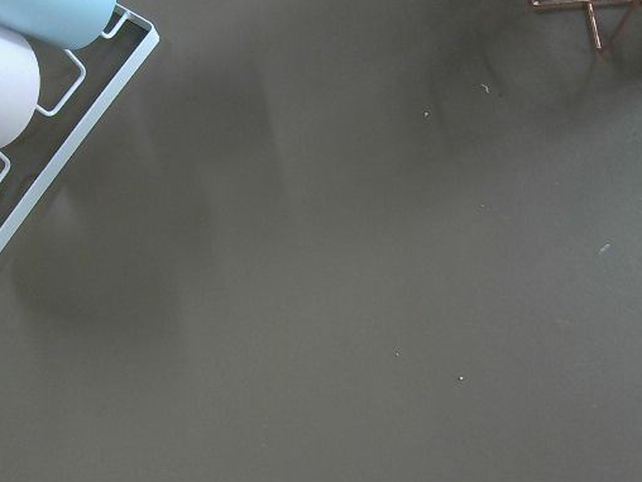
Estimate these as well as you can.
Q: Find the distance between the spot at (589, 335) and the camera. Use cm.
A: ~37.2 centimetres
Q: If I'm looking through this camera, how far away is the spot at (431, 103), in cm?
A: ~42.3 centimetres
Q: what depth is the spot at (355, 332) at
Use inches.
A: ~15.0 inches
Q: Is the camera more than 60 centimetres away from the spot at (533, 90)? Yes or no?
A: No
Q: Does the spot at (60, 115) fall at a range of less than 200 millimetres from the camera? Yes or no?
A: No
